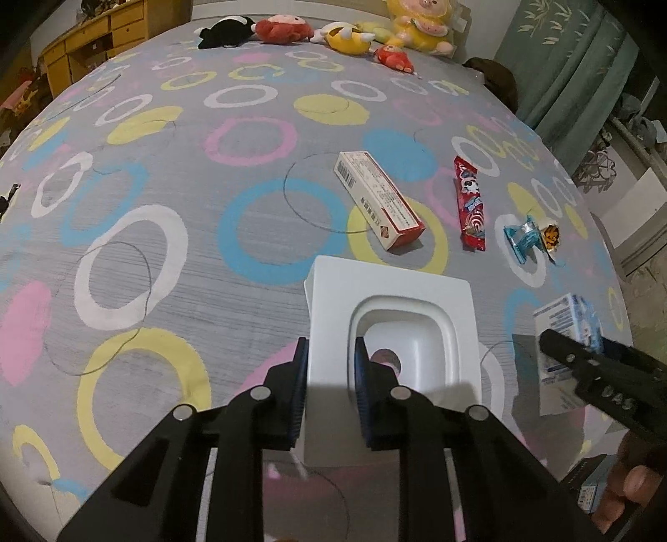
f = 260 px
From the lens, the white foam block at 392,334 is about 134 millimeters away.
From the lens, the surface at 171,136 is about 219 millimeters away.
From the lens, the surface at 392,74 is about 487 millimeters away.
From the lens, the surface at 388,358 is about 134 millimeters away.
